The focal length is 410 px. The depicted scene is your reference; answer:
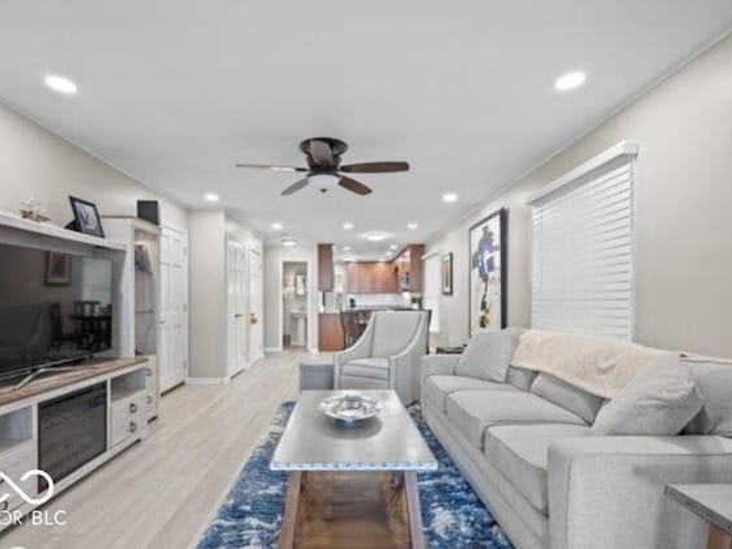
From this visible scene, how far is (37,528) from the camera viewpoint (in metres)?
2.03

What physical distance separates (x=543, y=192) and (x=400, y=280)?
8.01 m

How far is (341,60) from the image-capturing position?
2097mm

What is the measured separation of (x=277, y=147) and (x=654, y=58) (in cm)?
245

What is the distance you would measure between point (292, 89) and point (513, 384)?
2616 mm

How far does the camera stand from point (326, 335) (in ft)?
29.1

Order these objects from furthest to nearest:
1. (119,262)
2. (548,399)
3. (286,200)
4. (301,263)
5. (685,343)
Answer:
1. (301,263)
2. (286,200)
3. (119,262)
4. (548,399)
5. (685,343)

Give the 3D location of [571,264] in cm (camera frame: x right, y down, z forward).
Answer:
(160, -8, 324)

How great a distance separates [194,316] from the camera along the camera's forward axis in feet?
17.8

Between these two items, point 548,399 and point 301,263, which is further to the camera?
point 301,263

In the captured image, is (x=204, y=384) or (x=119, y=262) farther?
(x=204, y=384)

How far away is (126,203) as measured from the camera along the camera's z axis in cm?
395

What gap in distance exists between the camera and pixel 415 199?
5.09m

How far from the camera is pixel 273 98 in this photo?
2478mm

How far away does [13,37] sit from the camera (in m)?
1.87

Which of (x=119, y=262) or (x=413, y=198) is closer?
(x=119, y=262)

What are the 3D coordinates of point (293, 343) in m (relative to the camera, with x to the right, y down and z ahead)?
(-1.78, 1.68, 9.94)

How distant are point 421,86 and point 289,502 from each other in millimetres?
2275

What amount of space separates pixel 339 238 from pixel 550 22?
6559 millimetres

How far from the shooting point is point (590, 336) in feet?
9.18

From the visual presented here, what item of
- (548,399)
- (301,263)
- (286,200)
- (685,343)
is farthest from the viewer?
(301,263)

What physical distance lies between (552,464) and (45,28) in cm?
280

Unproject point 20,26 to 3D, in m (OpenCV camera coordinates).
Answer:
(-1.56, -1.12, 1.80)
